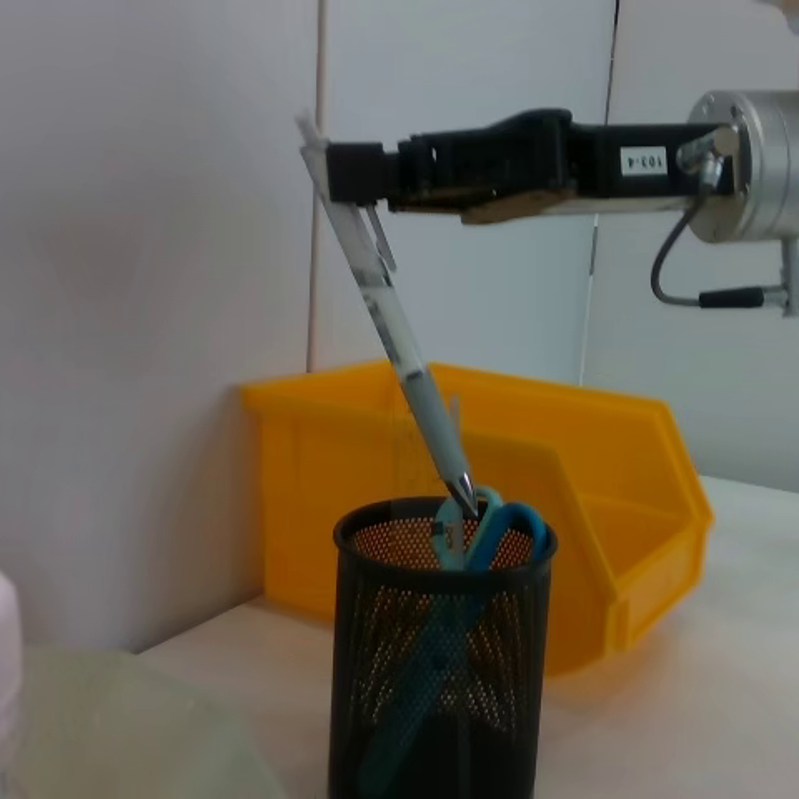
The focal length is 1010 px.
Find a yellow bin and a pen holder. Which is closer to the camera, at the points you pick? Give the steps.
Yellow bin: pixel (598, 458), depth ≈ 57.5 cm
Pen holder: pixel (438, 650), depth ≈ 34.6 cm
Depths: 34.6 < 57.5
Closer to the camera: pen holder
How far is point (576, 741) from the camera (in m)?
0.44
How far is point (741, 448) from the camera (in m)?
0.91
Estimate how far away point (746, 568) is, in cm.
66.1
